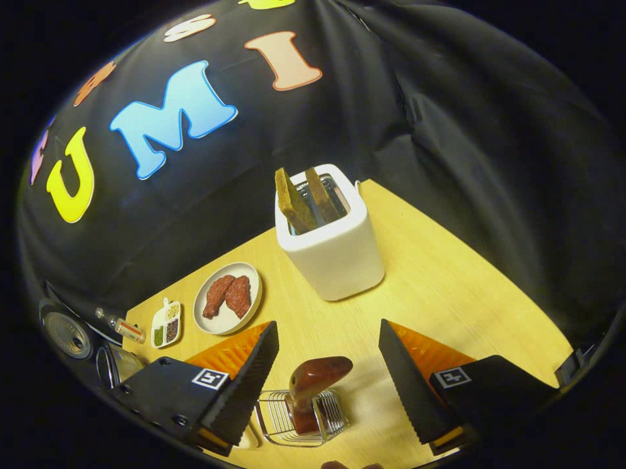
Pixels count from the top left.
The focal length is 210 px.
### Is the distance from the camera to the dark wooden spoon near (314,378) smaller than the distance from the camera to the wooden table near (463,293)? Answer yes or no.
yes

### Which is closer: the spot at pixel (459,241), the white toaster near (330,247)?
the white toaster near (330,247)

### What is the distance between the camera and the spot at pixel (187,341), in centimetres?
37.2 cm

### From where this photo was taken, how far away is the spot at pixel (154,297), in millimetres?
567 mm

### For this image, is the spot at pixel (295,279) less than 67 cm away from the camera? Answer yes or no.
yes

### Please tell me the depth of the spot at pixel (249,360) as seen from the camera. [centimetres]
8.6 cm

